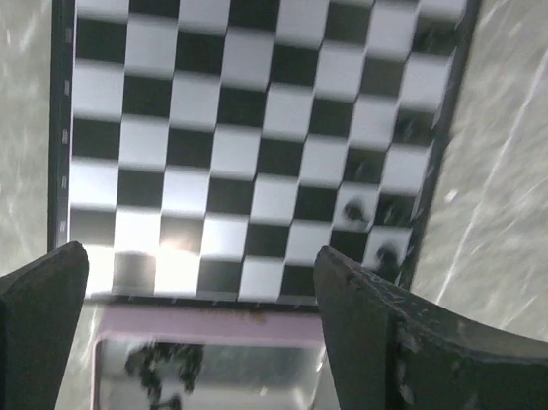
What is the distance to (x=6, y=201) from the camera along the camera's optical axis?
284 mm

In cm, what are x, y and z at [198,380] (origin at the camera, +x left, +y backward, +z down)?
(6.4, -35.9, 15.0)

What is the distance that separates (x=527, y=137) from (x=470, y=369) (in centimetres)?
36.0

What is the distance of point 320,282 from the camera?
0.14 metres

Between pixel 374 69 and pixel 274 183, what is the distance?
0.10m

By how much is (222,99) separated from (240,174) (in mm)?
54

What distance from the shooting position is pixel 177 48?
269 millimetres

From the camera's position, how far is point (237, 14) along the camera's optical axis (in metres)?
0.27

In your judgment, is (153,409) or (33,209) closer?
(33,209)

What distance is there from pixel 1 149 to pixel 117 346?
0.576 feet

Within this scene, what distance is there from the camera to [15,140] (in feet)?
0.90

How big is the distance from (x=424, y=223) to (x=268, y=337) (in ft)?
0.49

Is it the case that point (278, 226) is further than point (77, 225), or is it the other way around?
point (278, 226)

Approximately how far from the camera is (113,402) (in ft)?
1.13

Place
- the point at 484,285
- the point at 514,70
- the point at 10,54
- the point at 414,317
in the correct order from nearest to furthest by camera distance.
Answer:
1. the point at 414,317
2. the point at 10,54
3. the point at 514,70
4. the point at 484,285

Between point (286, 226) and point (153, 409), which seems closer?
point (286, 226)

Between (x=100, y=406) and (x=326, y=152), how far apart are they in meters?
0.28

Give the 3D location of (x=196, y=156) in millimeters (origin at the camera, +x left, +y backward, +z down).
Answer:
(54, -292, -34)

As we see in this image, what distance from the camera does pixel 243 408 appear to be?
0.38 m

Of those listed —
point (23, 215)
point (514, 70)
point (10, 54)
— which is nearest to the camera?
point (10, 54)

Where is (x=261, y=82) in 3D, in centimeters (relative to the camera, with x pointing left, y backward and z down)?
(0.9, -28.8, -8.3)

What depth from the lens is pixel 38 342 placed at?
101 mm

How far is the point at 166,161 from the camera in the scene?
0.29 m
